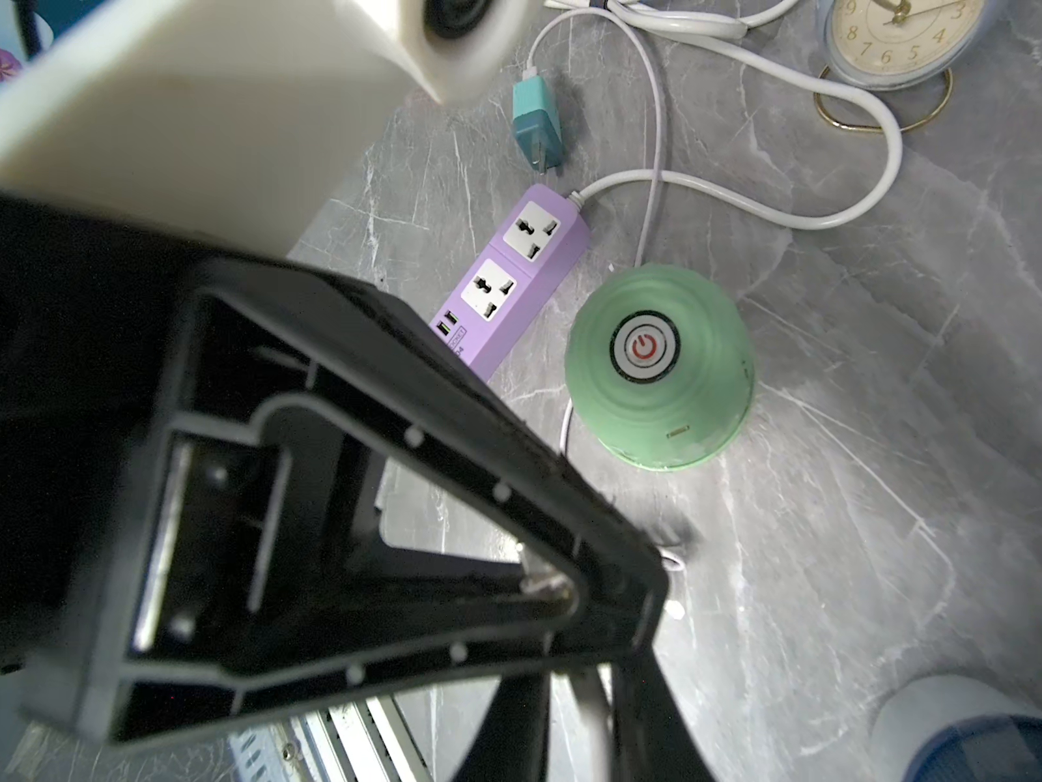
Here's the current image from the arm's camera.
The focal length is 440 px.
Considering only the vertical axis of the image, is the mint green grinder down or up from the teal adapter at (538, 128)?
down
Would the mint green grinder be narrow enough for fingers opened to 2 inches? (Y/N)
N
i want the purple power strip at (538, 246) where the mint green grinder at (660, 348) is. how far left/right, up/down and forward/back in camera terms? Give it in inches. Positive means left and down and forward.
(-2.3, 3.0, -5.1)
